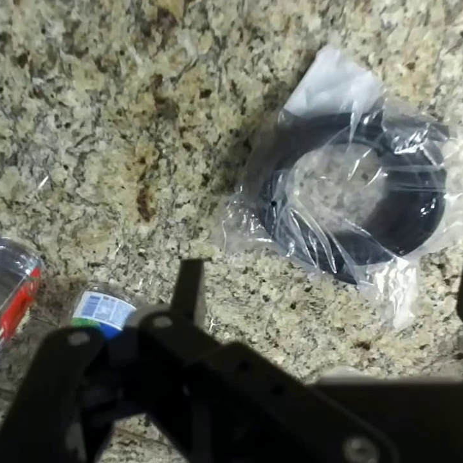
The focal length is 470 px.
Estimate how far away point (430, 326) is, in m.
0.423
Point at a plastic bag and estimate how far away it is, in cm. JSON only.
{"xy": [365, 190], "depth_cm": 34.6}
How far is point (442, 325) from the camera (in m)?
0.422
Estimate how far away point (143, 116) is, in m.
0.325
